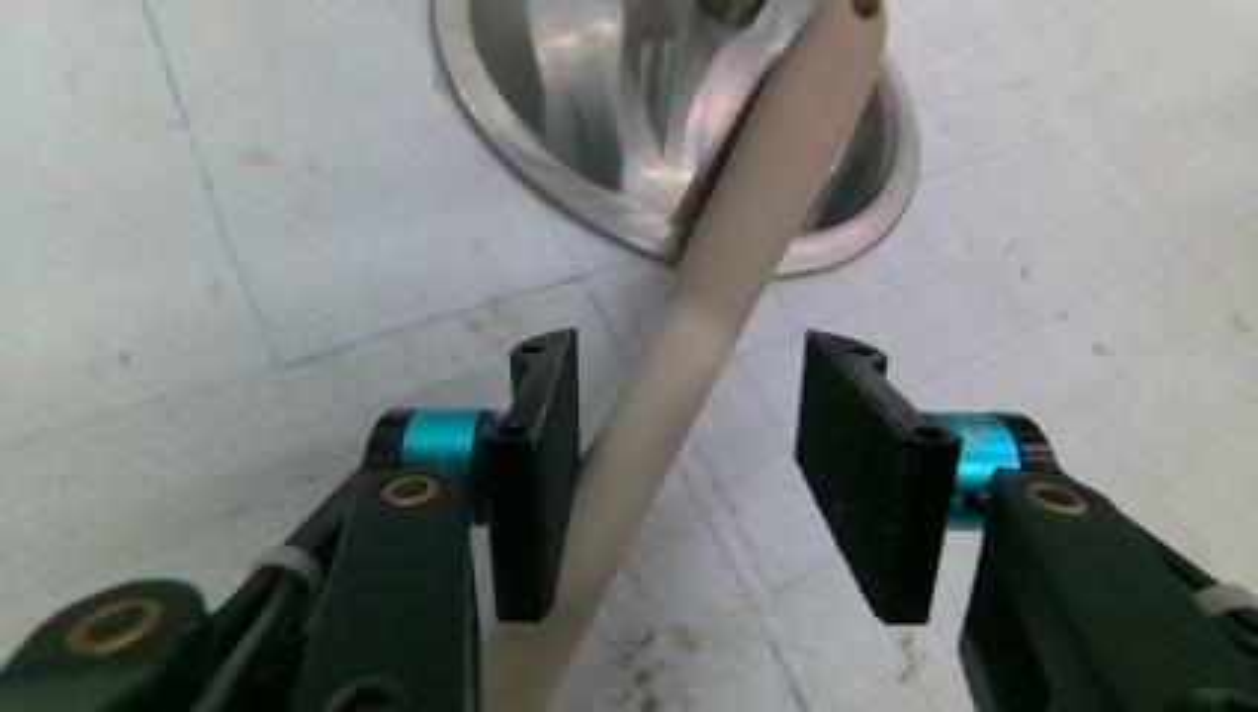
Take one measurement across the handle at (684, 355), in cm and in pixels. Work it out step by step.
Physical size ~ 1.4 cm
Opposite edges: (649, 338), (718, 372)
Size in pixels = sqrt((718 - 649)**2 + (372 - 338)**2) = 77 px
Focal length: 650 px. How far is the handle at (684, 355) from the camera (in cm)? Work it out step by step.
Distance = focal length * physical size / size in pixels = 650 * 1.4 / 77 = 11.8 cm
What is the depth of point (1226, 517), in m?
0.179
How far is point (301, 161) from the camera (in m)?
0.136
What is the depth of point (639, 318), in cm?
14.6
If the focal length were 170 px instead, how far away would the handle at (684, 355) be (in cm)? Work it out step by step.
Distance = focal length * physical size / size in pixels = 170 * 1.4 / 77 = 3.1 cm
